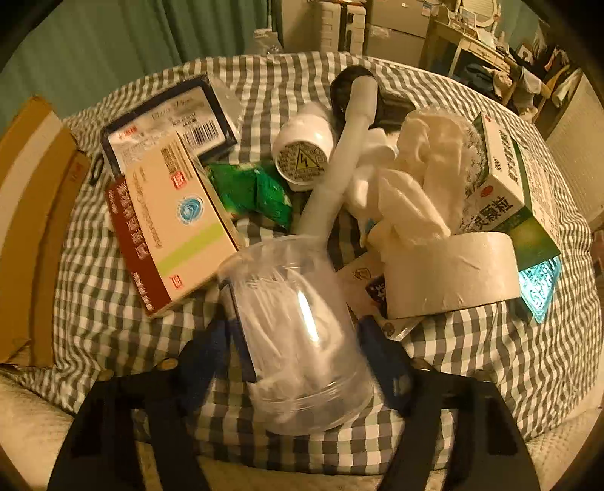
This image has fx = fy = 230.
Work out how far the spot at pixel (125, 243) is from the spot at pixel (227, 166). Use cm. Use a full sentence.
The direct distance between the spot at pixel (125, 243) and the spot at pixel (227, 166) works out to 9 centimetres.
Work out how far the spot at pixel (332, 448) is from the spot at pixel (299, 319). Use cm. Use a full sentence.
The direct distance between the spot at pixel (332, 448) and the spot at pixel (299, 319) works out to 10 centimetres.
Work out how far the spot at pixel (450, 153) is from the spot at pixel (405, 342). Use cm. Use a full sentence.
The direct distance between the spot at pixel (450, 153) and the spot at pixel (405, 342) works out to 11 centimetres.
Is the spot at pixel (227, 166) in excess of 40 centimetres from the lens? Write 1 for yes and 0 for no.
0
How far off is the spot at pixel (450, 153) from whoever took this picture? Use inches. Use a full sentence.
The spot at pixel (450, 153) appears at a camera distance of 3 inches.
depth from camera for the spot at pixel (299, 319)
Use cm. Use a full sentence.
The estimated depth of the spot at pixel (299, 319) from the camera is 9 centimetres.
